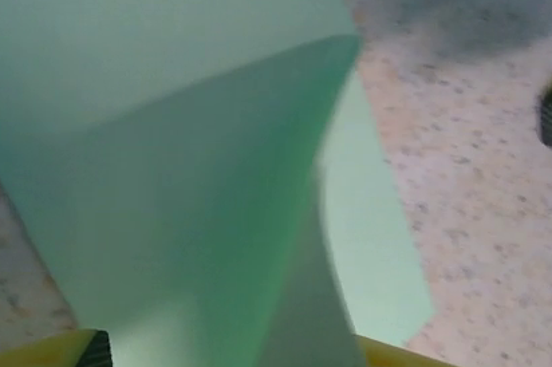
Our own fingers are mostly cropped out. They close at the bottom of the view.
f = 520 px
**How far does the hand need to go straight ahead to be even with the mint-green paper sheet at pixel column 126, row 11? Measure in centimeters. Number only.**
4.5

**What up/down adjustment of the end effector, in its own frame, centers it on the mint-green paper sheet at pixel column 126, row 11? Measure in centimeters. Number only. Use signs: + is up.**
5.1

